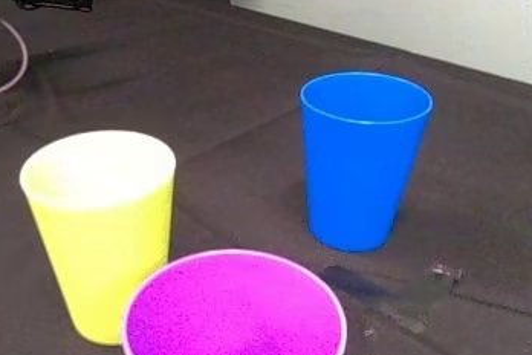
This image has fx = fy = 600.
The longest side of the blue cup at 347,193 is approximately 0.096 m.
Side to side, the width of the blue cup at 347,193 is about 0.052 m.
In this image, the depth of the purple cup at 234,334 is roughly 0.209 m.
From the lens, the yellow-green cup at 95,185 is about 0.279 m away.
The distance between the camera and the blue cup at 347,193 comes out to 0.301 m.
